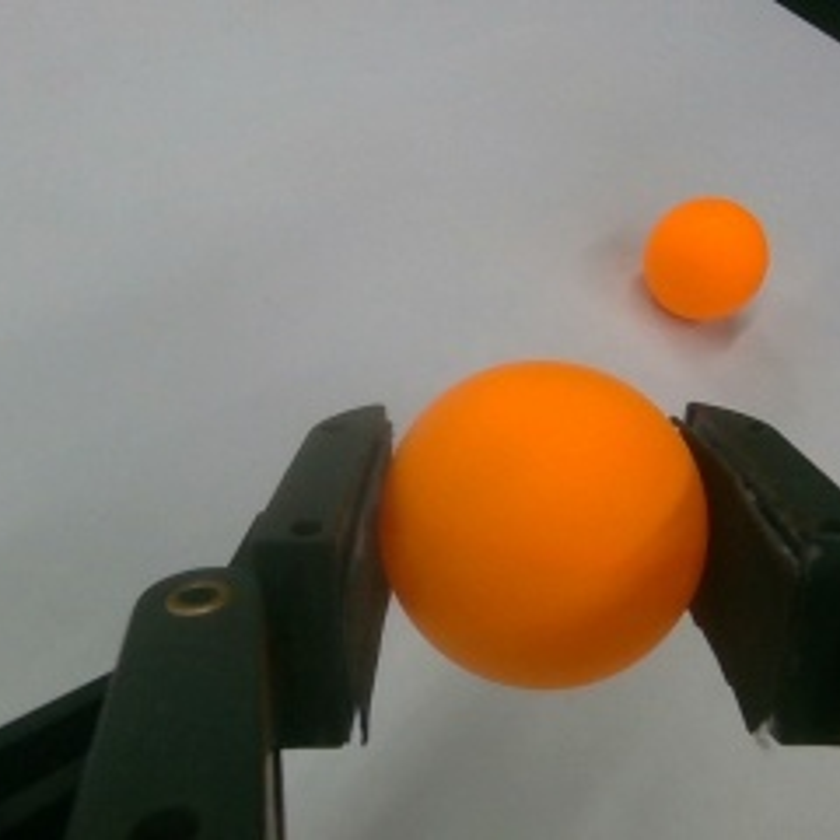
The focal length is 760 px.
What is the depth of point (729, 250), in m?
0.24
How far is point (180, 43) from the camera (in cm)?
28.1
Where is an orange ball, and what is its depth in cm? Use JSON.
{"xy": [540, 505], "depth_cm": 6.9}
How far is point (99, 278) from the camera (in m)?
0.21
